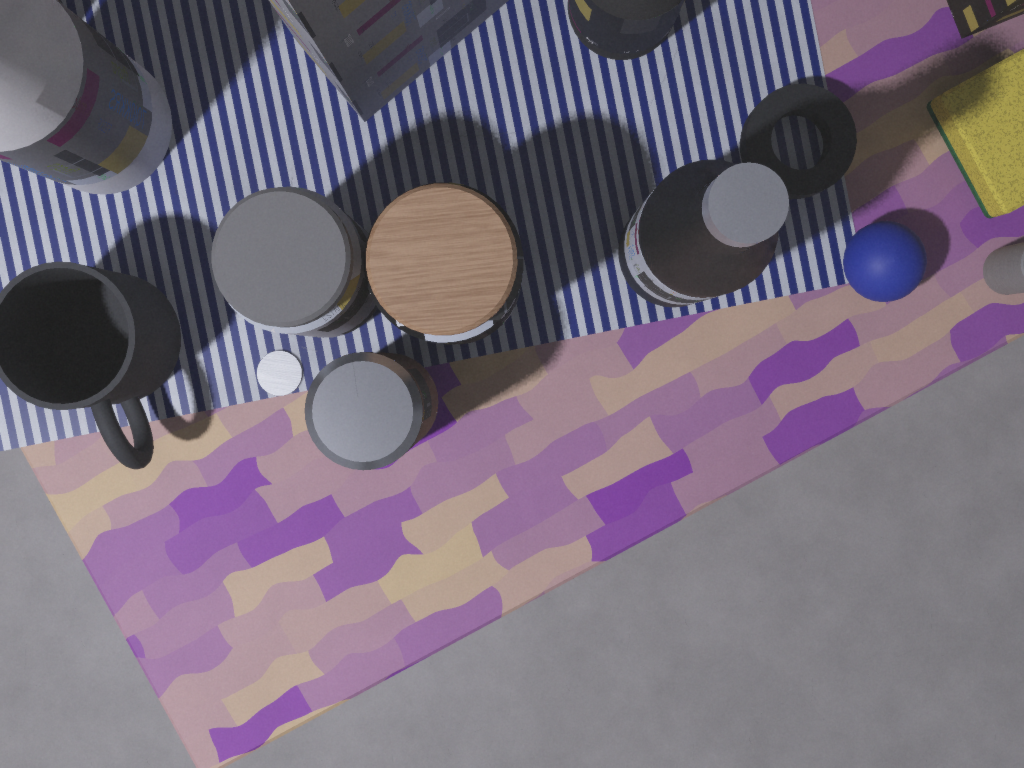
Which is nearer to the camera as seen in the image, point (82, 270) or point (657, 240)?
point (657, 240)

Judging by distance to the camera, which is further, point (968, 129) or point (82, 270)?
point (968, 129)

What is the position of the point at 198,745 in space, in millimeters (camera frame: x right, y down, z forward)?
(-172, 198, 731)

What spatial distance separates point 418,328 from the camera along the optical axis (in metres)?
0.590

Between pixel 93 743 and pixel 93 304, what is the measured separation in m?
0.914

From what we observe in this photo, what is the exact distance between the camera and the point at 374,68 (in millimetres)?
642

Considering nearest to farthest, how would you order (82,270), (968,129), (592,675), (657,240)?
(657,240)
(82,270)
(968,129)
(592,675)

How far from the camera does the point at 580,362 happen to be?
2.386 ft

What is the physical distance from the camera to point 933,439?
1478 millimetres

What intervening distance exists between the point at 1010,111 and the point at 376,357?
36.1 centimetres

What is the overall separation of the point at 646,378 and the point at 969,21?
254 millimetres

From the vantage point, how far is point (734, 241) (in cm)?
49.6

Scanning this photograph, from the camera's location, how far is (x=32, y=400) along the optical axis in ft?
2.094

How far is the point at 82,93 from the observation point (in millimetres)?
579

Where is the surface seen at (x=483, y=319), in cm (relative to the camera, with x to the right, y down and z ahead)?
(-1.3, -2.9, 59.0)

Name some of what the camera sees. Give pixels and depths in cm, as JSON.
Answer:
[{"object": "can", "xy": [370, 408], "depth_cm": 59.3}, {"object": "mug", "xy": [88, 347], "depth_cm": 72.2}]

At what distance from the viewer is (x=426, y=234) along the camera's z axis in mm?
588

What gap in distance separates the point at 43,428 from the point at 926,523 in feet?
3.434
